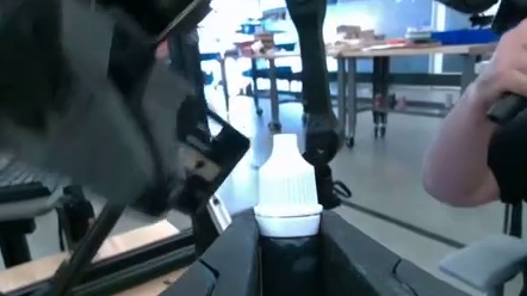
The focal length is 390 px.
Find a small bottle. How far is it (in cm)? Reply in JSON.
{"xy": [289, 209], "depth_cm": 9.2}
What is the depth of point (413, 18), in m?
3.996
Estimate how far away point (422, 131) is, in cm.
423.9
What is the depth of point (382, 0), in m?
4.095
